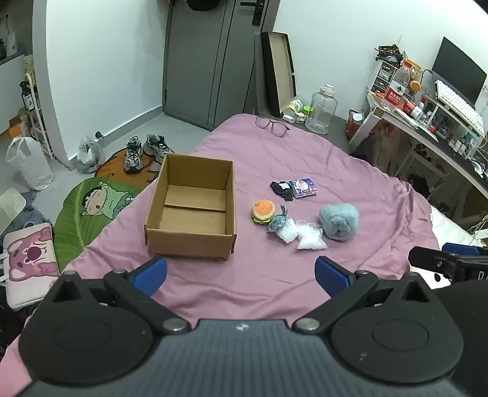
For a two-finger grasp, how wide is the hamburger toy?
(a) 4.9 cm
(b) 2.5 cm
(a)
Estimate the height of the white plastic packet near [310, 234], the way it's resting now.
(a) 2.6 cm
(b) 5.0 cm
(a)
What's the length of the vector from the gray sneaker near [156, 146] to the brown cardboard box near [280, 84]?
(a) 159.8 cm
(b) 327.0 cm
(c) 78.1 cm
(c)
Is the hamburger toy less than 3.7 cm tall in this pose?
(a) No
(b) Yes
(b)
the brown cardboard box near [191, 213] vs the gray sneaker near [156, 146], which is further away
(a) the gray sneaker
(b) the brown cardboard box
(a)
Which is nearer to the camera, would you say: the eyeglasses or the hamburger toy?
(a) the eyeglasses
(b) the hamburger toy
(b)
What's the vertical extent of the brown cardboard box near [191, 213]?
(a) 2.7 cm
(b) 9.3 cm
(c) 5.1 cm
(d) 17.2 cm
(b)
